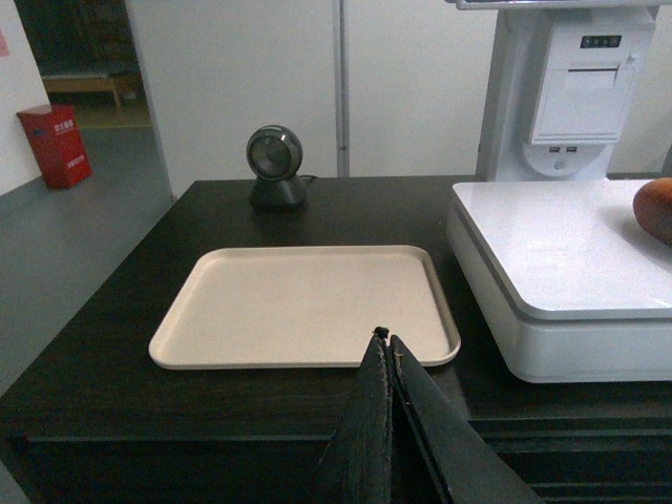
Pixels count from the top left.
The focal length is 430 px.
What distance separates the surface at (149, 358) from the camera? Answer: 413 mm.
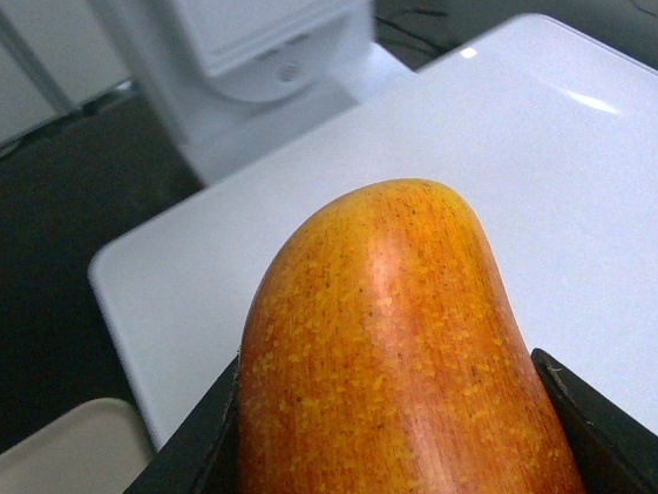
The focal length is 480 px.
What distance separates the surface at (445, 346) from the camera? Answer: 68 mm.
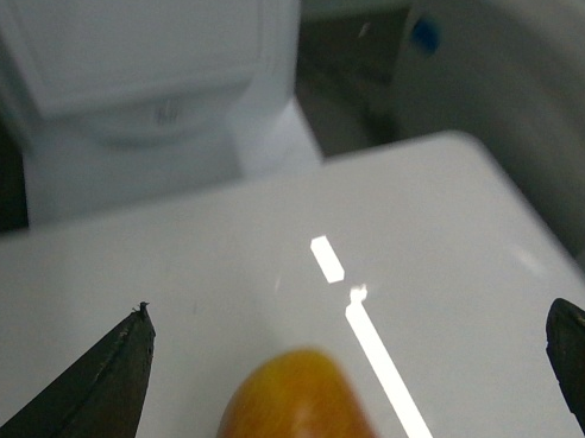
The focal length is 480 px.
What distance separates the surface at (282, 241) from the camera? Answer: 269 mm.
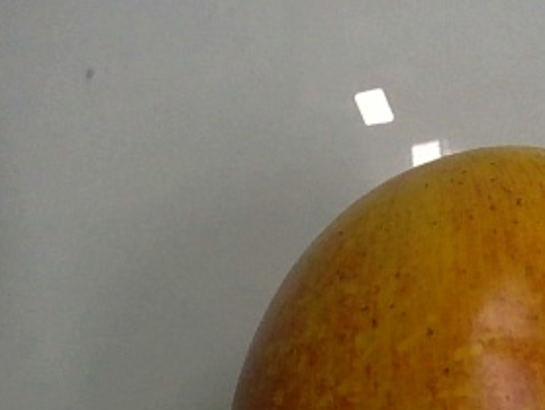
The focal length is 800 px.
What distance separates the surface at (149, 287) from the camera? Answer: 141 mm.
